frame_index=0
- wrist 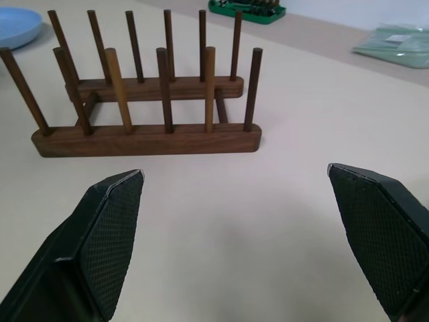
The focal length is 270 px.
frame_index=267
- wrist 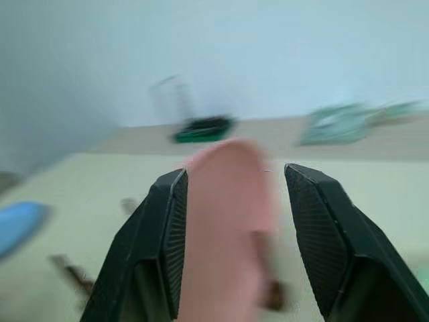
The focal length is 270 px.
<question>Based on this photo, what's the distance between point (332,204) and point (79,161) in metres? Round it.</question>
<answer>Somewhere around 0.89 m.</answer>
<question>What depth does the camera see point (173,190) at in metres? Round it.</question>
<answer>The camera is 0.07 m from point (173,190).</answer>
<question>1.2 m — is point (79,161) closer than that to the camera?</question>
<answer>Yes</answer>
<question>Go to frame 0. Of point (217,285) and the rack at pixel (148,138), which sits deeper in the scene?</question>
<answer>It's the rack at pixel (148,138).</answer>
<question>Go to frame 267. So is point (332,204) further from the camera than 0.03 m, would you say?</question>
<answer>Yes</answer>
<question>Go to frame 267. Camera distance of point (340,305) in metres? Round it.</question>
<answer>Point (340,305) sits about 0.06 m away.</answer>
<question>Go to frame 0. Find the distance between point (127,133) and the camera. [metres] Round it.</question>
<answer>It's roughly 0.24 m from the lens.</answer>
